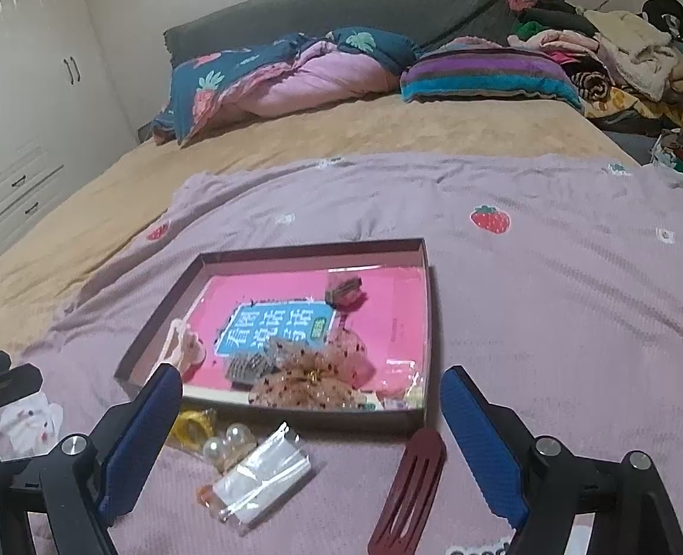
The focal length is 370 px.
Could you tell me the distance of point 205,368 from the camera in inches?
14.05

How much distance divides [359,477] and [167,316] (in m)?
0.298

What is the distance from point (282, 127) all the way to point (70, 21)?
2.338 m

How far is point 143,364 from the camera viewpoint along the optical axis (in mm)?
358

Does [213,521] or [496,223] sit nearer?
[213,521]

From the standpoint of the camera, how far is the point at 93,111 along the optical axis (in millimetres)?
2080

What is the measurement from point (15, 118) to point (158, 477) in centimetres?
251.7

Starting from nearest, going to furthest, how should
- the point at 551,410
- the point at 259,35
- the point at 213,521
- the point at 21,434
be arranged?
1. the point at 213,521
2. the point at 551,410
3. the point at 21,434
4. the point at 259,35

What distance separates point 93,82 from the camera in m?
2.017

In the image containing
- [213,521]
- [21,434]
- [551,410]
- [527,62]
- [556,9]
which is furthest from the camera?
[556,9]

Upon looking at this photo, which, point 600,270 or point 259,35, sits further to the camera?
point 259,35

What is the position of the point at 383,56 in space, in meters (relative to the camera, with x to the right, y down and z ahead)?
(0.166, -0.795, 1.147)

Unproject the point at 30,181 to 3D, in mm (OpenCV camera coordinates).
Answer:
(-1973, -617, 1650)

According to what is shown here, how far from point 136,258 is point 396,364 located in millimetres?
470

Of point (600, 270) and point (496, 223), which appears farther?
point (496, 223)

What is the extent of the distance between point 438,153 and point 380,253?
0.379 m

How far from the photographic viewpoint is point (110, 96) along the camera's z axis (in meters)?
2.215

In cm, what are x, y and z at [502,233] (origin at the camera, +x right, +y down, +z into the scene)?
(21.3, -5.6, 44.6)

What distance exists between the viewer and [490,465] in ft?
0.260

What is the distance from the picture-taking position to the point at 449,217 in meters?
0.498

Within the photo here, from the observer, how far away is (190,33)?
5.940 ft

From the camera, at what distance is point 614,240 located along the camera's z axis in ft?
1.257

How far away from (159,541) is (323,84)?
53.26 inches
